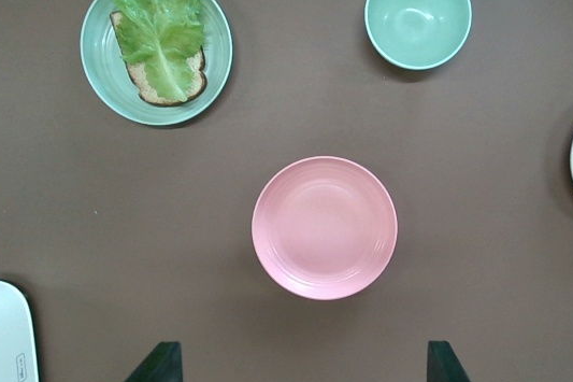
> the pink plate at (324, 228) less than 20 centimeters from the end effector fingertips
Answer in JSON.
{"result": false}
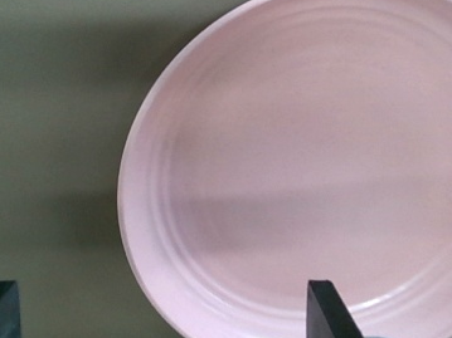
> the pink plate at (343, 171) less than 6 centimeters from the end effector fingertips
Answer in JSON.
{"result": false}
